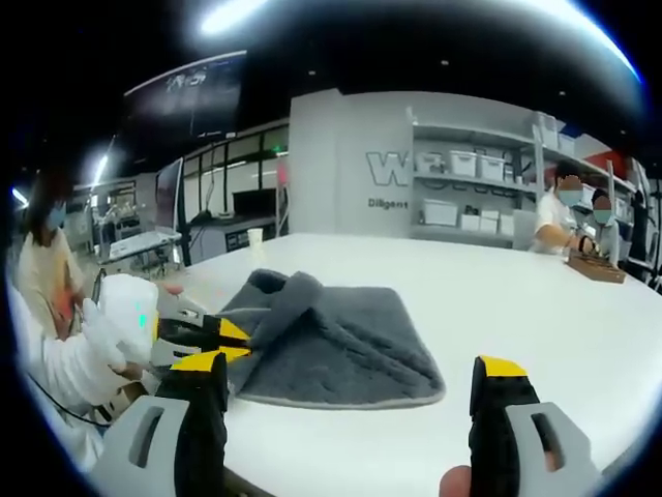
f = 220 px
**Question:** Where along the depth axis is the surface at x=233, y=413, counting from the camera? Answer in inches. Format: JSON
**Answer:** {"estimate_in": 6.7}

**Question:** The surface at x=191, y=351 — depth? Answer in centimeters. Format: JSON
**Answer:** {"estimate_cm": 17.5}

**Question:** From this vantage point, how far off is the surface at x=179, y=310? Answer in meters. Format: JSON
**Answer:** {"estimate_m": 0.178}

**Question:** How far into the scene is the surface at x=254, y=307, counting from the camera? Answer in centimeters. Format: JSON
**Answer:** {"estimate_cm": 40.0}

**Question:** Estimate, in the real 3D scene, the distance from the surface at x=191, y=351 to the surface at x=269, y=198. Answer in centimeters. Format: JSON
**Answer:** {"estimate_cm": 359.0}

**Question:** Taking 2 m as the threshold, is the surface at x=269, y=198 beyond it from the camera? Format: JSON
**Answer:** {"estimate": true}

